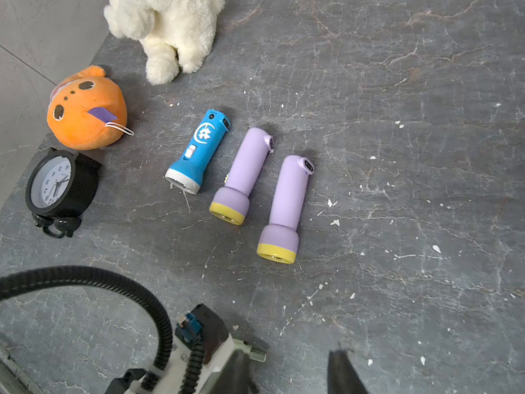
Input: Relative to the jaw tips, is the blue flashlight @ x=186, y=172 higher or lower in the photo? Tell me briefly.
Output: In the photo, the blue flashlight @ x=186, y=172 appears higher than the jaw tips.
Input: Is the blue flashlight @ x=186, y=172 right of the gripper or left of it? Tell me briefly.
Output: My answer: left.
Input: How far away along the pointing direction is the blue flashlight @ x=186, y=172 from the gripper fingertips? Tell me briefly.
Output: 289 millimetres in the pointing direction.
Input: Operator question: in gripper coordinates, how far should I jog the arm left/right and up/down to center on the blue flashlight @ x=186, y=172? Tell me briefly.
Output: Move 142 millimetres left and 50 millimetres down.
